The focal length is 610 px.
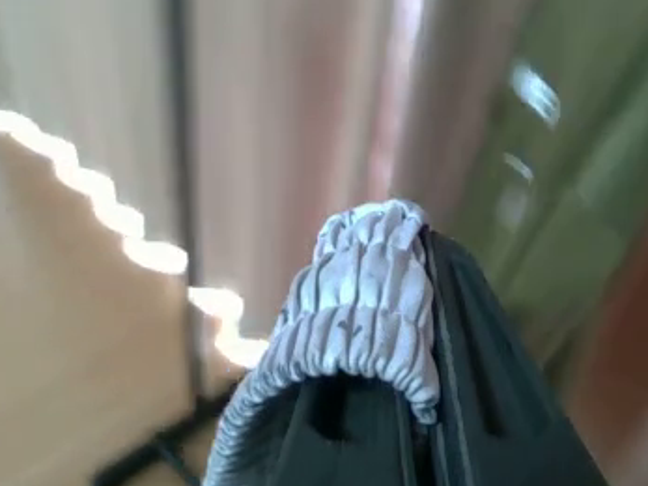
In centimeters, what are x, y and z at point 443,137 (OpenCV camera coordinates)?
(11.8, -10.3, 59.2)

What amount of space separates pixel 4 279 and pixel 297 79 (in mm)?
854

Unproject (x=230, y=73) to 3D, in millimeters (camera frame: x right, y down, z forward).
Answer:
(-117, -216, 796)

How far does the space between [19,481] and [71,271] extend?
440 mm

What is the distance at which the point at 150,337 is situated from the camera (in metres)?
1.12

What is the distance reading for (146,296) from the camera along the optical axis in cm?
119.7

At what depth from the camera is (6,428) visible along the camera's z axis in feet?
3.21

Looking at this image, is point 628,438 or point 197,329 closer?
point 628,438

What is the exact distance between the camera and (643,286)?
53.6 cm

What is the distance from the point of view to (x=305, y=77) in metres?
0.64

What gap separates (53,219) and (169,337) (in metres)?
0.43

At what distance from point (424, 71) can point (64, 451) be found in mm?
799

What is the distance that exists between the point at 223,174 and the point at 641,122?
59.7cm

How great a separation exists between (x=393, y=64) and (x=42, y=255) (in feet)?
3.12

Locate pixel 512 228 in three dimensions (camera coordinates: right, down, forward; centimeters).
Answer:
(18.5, -1.3, 58.1)

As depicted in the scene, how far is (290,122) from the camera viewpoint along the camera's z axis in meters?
0.69

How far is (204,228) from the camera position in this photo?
3.275ft

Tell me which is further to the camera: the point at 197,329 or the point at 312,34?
the point at 197,329

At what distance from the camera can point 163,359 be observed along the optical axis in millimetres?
1088

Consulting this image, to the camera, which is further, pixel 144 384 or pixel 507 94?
pixel 144 384

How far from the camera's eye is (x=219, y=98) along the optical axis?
2.706ft
